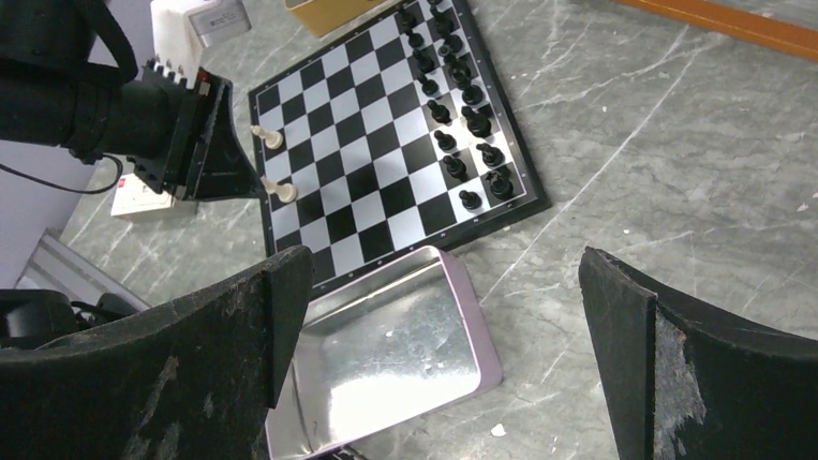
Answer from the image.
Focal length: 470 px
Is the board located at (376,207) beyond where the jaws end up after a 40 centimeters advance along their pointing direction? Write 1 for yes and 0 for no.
0
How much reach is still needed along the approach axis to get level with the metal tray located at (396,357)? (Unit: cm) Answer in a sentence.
Only counting the approach direction, the metal tray located at (396,357) is forward of the fingertip plane by 7.2 centimeters.
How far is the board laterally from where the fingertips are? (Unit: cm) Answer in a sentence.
Lining my fingers up with the board takes a sideways move of 7.5 centimeters to the left.
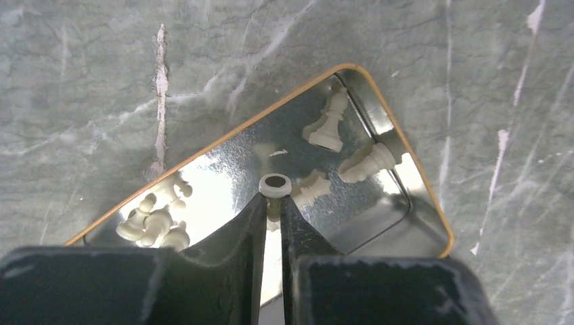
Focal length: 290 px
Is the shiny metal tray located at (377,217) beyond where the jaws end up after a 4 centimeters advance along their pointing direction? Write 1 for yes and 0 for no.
0
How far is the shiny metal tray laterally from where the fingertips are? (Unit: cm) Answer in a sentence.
Lining my fingers up with the shiny metal tray takes a sideways move of 6.8 centimeters to the right.
